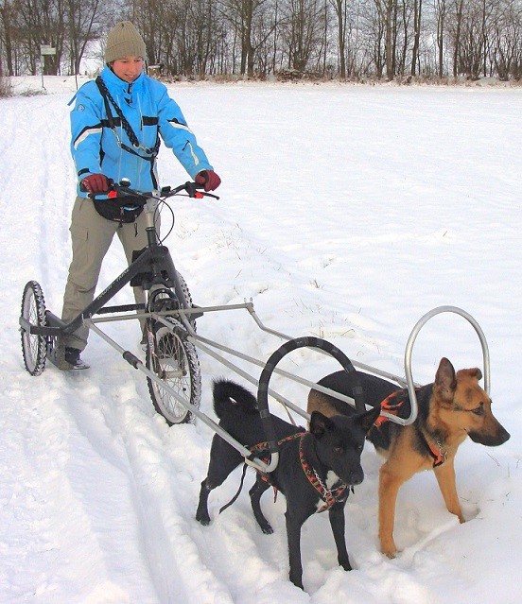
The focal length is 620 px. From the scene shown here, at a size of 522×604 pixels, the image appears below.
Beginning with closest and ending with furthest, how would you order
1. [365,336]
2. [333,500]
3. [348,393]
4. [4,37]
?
[333,500]
[348,393]
[365,336]
[4,37]

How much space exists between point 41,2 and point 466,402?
2332 inches

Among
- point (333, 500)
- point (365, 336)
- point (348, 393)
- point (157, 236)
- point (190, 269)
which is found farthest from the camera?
point (190, 269)

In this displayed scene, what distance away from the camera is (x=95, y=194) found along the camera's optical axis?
3754mm

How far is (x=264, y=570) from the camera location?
2.80 meters

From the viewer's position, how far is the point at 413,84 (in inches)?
1329

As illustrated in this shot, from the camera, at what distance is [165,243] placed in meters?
8.68

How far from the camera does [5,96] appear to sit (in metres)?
30.2

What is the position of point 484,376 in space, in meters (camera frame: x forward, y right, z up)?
(2.78, 1.00, -0.33)

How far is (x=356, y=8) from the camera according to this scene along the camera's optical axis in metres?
45.0

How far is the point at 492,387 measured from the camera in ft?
13.6

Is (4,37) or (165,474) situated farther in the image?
(4,37)

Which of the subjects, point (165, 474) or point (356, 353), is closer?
point (165, 474)

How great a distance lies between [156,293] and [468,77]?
123 ft

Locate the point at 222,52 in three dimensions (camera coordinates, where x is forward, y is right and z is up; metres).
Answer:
(48.00, -2.94, 19.19)

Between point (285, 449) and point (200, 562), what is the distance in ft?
2.06

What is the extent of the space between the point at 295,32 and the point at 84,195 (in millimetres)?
45927

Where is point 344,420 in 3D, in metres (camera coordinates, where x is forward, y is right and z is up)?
(2.55, 0.34, -0.48)

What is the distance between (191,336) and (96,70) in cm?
4803

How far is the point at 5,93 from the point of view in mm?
30375

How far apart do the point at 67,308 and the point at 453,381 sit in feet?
9.59

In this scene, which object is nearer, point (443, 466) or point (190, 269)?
point (443, 466)

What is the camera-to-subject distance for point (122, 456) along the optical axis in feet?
12.0
